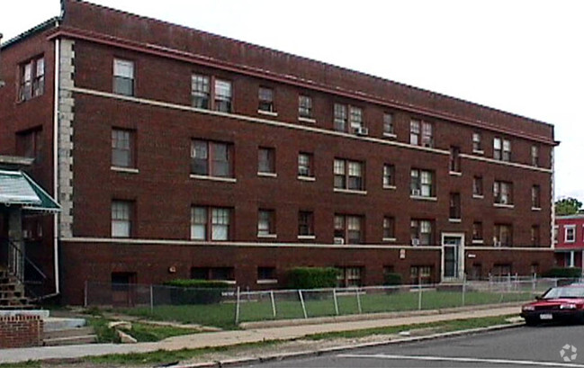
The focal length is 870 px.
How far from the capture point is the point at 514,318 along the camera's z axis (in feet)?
95.1

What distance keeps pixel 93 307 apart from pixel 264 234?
1118 cm

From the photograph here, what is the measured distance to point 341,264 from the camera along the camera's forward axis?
43.9 m

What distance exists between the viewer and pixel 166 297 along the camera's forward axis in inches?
1118

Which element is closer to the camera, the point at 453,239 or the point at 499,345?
the point at 499,345

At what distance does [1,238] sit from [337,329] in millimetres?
12747

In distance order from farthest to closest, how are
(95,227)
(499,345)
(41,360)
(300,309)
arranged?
(95,227), (300,309), (499,345), (41,360)

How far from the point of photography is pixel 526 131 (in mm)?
60531

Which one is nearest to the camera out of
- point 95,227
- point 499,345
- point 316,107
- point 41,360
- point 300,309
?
point 41,360

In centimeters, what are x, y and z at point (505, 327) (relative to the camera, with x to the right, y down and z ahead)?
(649, 435, 2639)

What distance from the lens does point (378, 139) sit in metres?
46.7

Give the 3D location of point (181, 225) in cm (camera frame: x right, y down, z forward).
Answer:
(-458, 171, 3591)

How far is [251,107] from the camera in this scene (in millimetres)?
39375

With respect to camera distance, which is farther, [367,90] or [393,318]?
[367,90]

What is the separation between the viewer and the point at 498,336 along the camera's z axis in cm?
2391

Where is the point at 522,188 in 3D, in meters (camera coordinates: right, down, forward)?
(15.98, 0.31, 60.16)

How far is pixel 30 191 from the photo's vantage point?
2798 cm

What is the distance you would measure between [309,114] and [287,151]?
2.67 meters

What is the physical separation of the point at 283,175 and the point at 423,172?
1265 cm

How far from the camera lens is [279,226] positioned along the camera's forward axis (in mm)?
40531

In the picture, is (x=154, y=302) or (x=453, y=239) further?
(x=453, y=239)

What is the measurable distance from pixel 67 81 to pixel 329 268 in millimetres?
15622

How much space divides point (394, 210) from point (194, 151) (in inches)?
582
